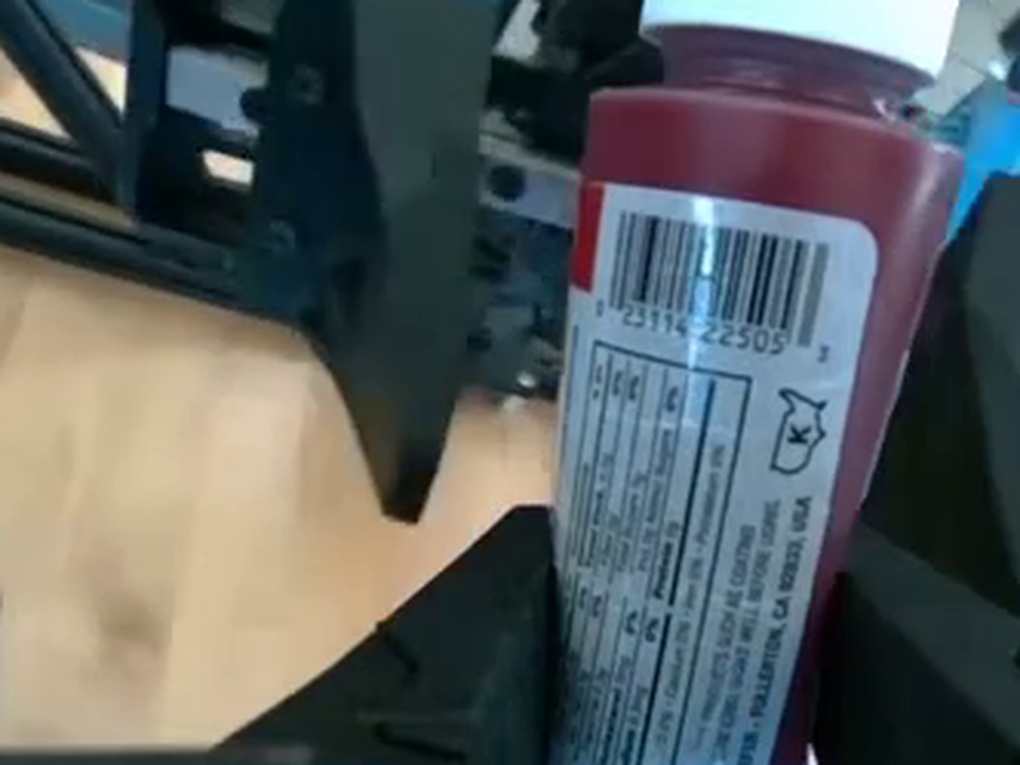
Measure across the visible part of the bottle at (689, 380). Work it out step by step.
Actual span: about 2.9 cm
Endpoints: (563, 367), (893, 402)
Apparent span = sqrt((893 - 563)^2 + (402 - 367)^2) = 332 px
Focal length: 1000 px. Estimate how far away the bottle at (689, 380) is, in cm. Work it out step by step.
Distance = focal length * actual span / apparent span = 1000 * 2.9 / 332 = 8.7 cm
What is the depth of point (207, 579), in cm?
43.4
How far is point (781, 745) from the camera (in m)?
0.090
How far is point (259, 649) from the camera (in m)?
0.424
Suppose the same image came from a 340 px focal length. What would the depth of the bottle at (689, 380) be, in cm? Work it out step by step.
Distance = focal length * actual span / apparent span = 340 * 2.9 / 332 = 3.0 cm
